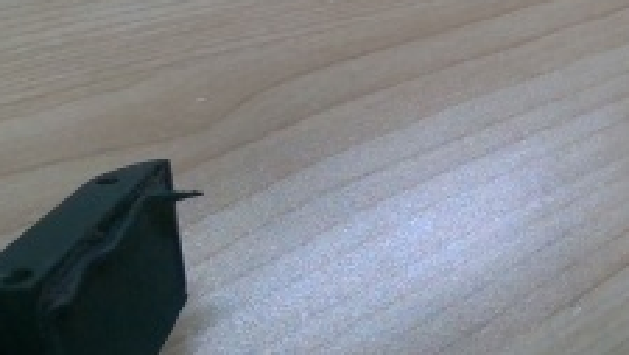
Need to know the nearer one: the point at [574, 37] or the point at [423, 244].
Answer:
The point at [423, 244].
i need the depth for the point at [518, 62]
Answer:
16.0 centimetres.
Along the viewing direction, how far away is the point at [401, 222]?
Answer:
13.1 centimetres.
Report the point-to-point distance between the point at [518, 62] and the point at [440, 146].
Answer:
3.8 centimetres.
